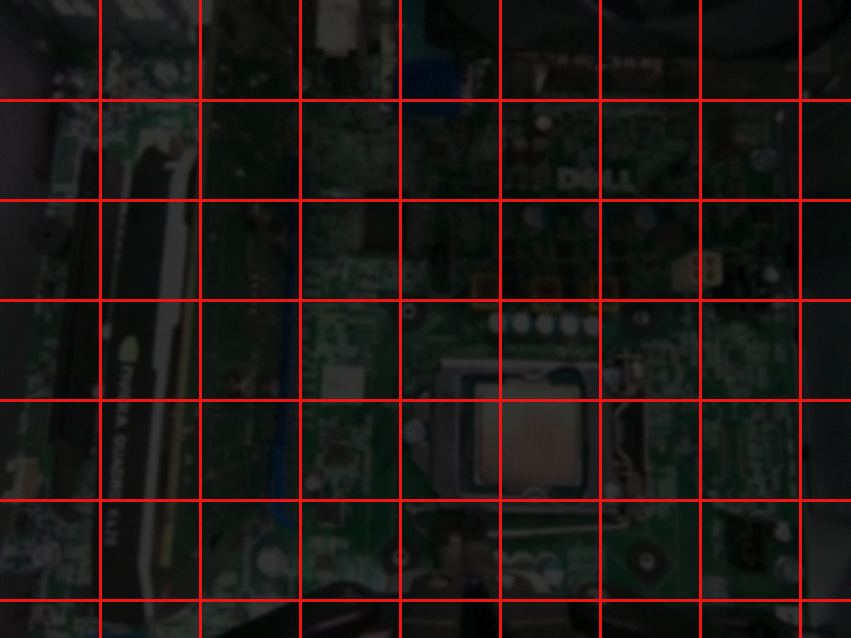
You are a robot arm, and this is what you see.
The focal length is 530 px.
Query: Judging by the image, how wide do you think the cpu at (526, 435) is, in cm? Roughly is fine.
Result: 3
